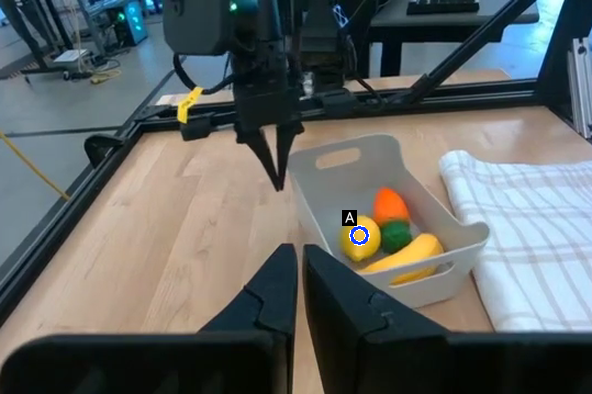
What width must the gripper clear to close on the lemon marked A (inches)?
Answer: 1.7 in.
